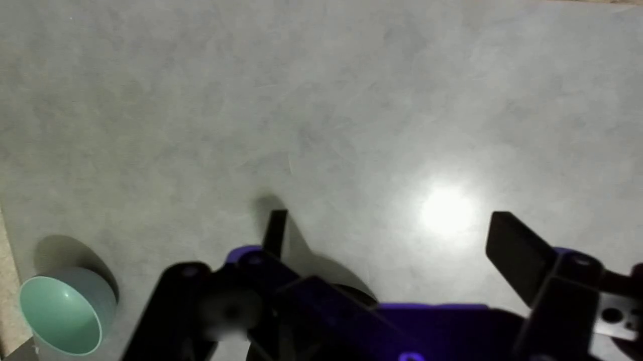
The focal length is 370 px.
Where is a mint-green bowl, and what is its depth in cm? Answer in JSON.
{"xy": [68, 299], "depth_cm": 62.4}
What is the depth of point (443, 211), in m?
0.457
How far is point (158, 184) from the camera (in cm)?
53.3
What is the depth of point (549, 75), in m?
0.381
